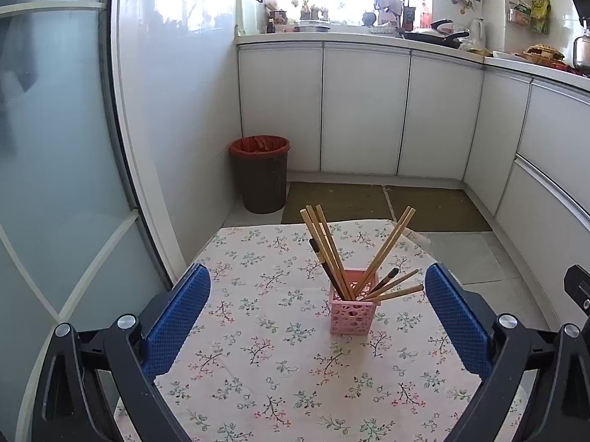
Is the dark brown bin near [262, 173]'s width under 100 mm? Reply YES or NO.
NO
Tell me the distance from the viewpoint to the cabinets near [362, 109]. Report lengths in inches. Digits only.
45.9
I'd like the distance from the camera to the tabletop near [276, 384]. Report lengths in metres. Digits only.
0.319
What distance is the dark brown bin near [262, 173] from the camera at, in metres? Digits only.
1.050
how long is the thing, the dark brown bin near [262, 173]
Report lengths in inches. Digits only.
14.4
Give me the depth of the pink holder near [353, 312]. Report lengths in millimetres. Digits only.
372
